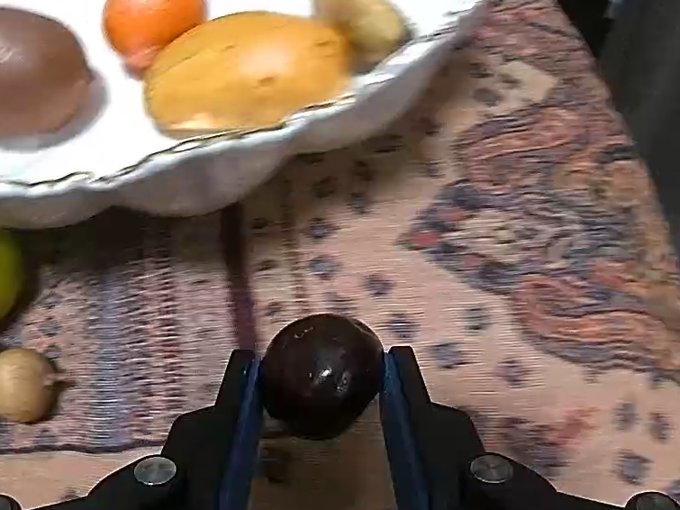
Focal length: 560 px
**Question:** How much jaw opening does the dark glossy round fruit at pixel (x=323, y=360) require?
**Answer:** 24 millimetres.

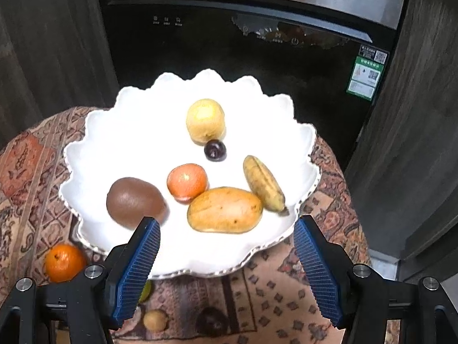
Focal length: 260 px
**Question:** How much jaw opening does the yellow round fruit at pixel (x=205, y=119) require?
**Answer:** 50 millimetres.

